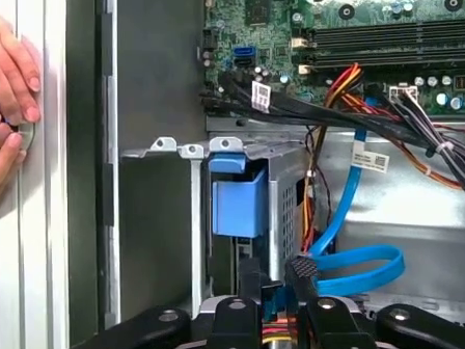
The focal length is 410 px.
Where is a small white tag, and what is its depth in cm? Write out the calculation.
Position in the image: (366, 160)
Opposite edges: (352, 152), (388, 161)
Size in the image = √((388 - 352)² + (161 - 152)²) = 37 px
Physical size ≈ 2.4 cm
Depth = focal length × physical size / size in the image = 410 × 2.4 / 37 = 26.6 cm
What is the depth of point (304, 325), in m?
0.115
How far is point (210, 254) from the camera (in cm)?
20.7
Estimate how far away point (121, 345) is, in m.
0.094
